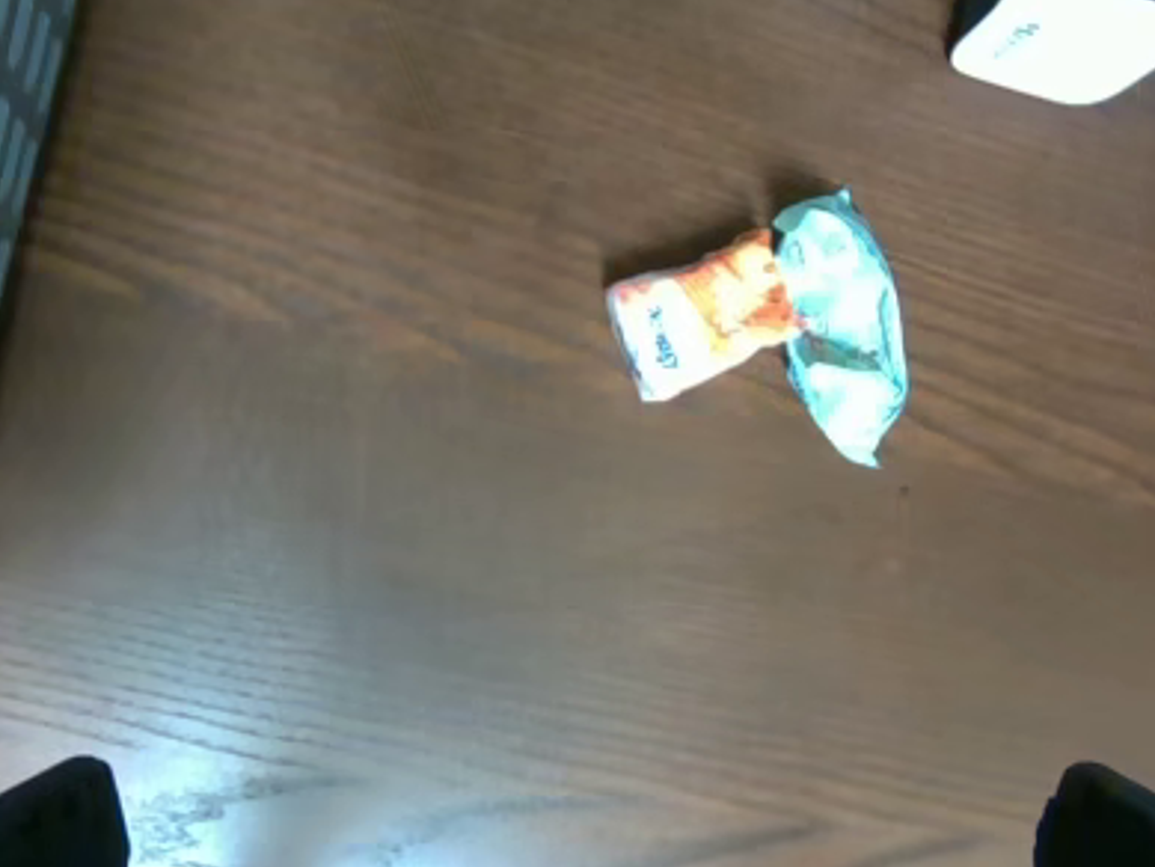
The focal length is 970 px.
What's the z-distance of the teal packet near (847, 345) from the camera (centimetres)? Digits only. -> 41.2
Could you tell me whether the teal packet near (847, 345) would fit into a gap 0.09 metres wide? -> yes
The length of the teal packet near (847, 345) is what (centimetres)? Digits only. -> 11.8
